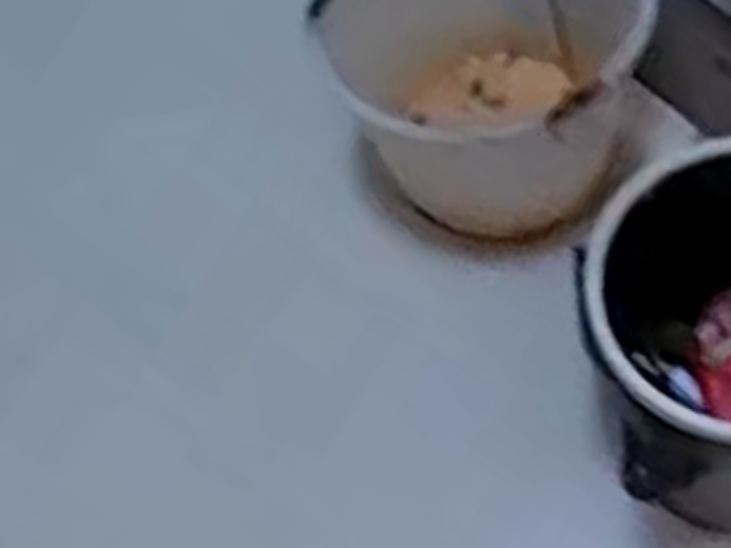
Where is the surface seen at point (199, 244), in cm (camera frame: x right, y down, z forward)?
(-16.2, -3.0, 150.2)

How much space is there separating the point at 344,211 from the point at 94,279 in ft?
0.830

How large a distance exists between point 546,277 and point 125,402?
431 mm

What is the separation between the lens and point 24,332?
1504 mm

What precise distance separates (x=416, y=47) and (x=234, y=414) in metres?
0.429

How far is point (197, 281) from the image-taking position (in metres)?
1.506

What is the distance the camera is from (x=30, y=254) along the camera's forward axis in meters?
1.507

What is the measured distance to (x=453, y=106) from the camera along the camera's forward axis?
1629 millimetres

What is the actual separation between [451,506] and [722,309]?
364 millimetres

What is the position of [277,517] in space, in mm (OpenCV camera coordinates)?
(-85, 239, 1503)

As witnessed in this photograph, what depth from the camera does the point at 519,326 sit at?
1.483 meters

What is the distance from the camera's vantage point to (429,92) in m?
1.623

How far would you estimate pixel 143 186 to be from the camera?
149.5 cm

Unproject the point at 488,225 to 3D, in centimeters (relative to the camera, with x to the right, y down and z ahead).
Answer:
(12.1, -4.8, 147.0)

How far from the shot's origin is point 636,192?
1.248 meters

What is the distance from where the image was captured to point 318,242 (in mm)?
1499
